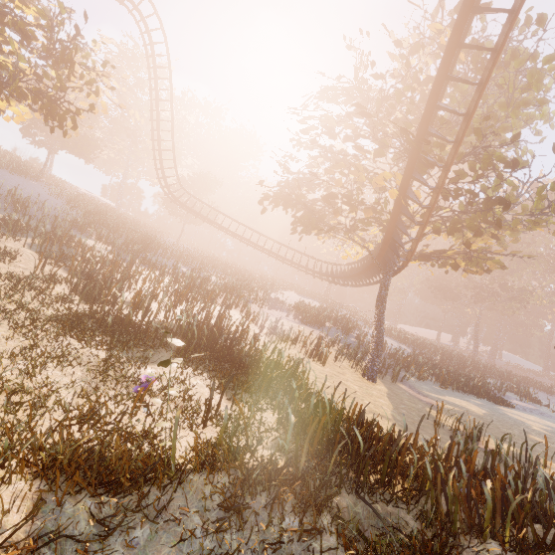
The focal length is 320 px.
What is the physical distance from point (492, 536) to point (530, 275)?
6110 cm

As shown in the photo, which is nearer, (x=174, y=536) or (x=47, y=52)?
(x=174, y=536)

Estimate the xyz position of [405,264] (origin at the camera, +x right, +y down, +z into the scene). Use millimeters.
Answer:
(6766, -771, 16911)

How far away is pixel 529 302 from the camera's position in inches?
1903

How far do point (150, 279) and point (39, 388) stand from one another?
39.4 ft

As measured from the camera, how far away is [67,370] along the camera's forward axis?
7.89 meters

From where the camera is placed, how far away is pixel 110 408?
7.30 m

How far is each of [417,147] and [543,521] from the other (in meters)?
11.0

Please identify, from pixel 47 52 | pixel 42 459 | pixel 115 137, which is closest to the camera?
pixel 42 459

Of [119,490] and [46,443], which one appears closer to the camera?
[119,490]

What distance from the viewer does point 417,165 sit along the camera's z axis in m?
13.2

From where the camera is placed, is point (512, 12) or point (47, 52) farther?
point (47, 52)

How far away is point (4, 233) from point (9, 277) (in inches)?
256

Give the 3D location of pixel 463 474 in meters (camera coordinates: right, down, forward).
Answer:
(4.28, 4.51, 7.56)

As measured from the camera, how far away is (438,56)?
50.9ft

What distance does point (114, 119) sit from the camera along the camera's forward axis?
1781 inches

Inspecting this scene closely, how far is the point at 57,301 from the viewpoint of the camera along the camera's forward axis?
430 inches

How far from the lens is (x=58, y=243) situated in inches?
720

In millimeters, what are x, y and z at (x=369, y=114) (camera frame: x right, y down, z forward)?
(3476, -6177, 11816)

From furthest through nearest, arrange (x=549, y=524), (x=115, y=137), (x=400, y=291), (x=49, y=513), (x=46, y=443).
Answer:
(x=400, y=291) > (x=115, y=137) > (x=549, y=524) > (x=46, y=443) > (x=49, y=513)

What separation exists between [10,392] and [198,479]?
3.83 metres

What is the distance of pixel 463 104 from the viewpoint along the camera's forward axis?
14918 mm

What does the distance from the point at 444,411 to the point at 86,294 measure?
1790 cm
